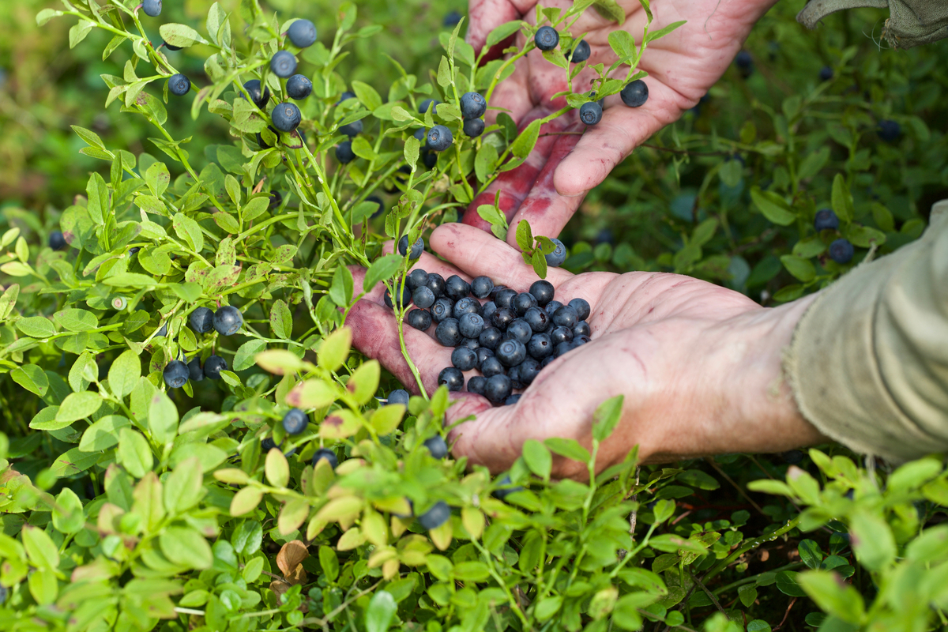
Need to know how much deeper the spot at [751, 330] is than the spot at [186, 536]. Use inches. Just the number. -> 2.0
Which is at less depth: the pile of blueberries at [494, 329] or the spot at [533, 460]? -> spot at [533, 460]
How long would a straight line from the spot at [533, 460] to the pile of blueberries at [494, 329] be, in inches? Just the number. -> 4.4
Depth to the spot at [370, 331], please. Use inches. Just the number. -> 16.2
